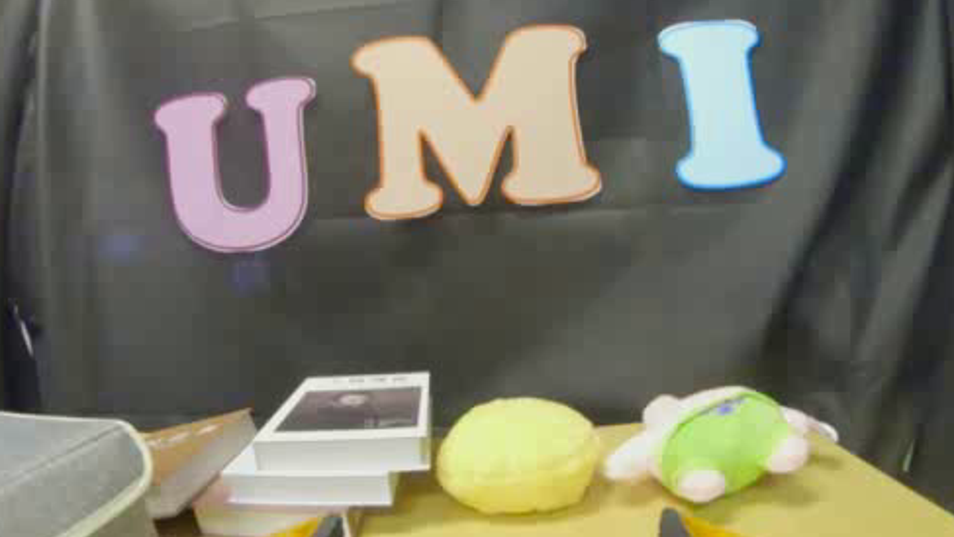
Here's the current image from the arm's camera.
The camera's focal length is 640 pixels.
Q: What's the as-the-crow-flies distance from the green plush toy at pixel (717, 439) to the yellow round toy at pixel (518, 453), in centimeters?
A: Approx. 19.2 cm.
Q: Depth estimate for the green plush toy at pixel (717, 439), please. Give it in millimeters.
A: Approx. 570 mm.
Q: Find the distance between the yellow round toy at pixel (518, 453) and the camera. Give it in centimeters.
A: Approx. 59.7 cm.
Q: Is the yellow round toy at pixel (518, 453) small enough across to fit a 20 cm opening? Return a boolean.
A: True
